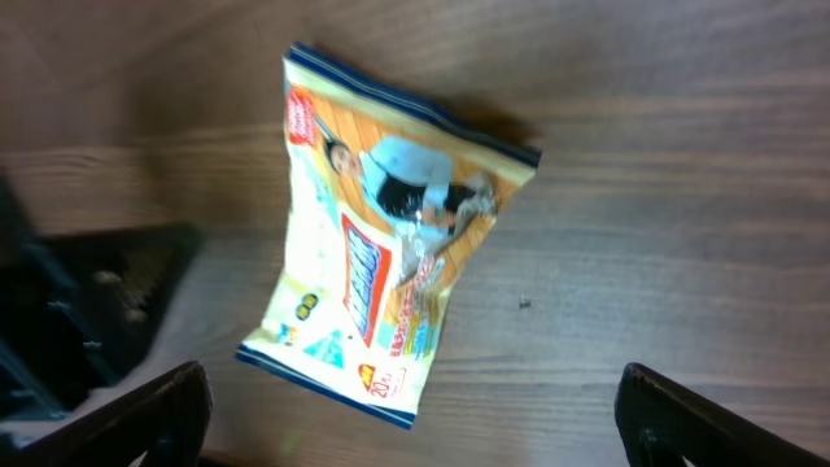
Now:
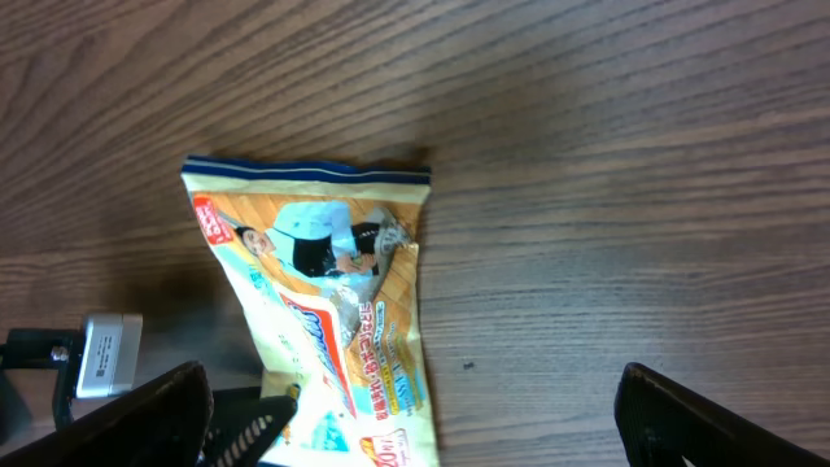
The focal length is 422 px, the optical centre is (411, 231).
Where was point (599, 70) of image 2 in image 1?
out of view
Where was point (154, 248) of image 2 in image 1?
[216, 150]
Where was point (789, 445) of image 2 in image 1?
on the gripper
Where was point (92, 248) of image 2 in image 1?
[152, 145]
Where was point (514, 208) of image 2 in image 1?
[609, 141]
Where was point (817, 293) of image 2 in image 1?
out of view
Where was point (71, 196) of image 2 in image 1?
[137, 87]
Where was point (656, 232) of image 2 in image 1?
[764, 184]
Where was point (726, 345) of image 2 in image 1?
[813, 314]
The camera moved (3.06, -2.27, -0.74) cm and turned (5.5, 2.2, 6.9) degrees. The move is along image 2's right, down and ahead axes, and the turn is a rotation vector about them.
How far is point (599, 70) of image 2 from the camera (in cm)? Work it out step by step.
Match in image 1: out of view, so can't triangulate
Depth ≈ 18.7 cm
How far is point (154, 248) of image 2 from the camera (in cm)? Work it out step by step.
Match in image 1: (216, 150)
Lens distortion: small
Without the rotation = (216, 150) rotated by (-5.5, -2.2, -6.9) degrees = (192, 215)
Disparity in x = 192 − 154 = 38 px
Pixels from centre = 192 − 411 = -219 px
Depth = (focal length × move right − pixels from centre × move ahead) ÷ disparity = (422 × 3.06 − (-219) × (-0.74)) ÷ 38 = (1291.32 − 162.06) ÷ 38 = 1129.26 ÷ 38 = 29.7 cm
